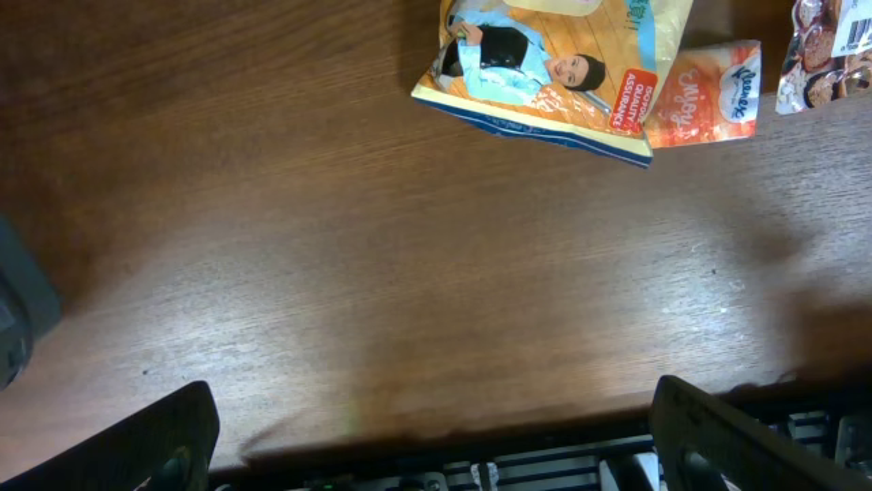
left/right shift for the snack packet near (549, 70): right 5.6 cm
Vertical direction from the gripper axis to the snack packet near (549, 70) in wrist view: up
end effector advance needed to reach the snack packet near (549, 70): 16.2 cm
